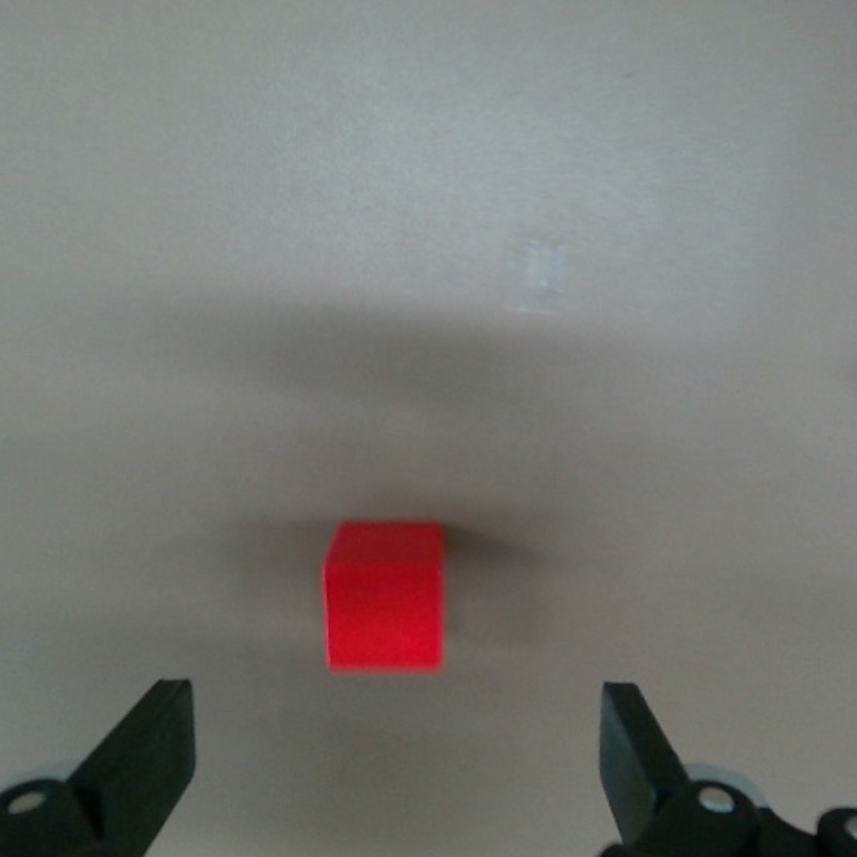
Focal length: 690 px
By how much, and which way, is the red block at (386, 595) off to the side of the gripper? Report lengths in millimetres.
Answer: 13 mm to the left
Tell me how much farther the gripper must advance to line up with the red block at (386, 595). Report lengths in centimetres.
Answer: 11.8 cm
